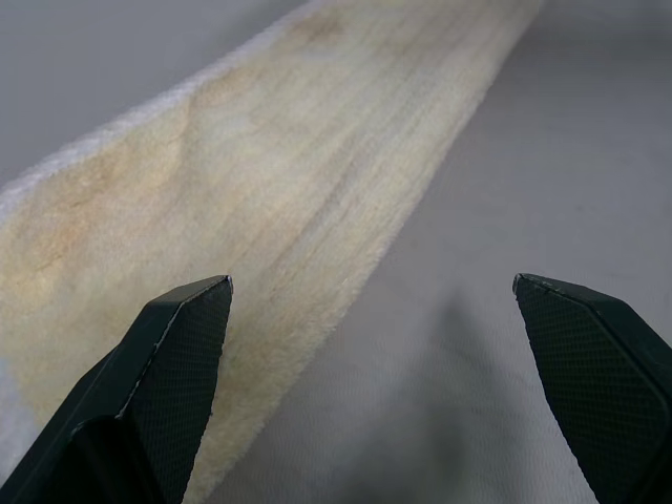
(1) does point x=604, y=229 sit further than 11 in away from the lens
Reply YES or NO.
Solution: NO
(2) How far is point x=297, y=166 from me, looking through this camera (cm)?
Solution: 15.4 cm
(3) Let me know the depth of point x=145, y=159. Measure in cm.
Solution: 16.6 cm
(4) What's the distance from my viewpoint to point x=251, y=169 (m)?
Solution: 0.153 m
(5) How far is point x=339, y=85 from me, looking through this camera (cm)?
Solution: 19.3 cm
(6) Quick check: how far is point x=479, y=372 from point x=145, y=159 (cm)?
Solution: 14.6 cm
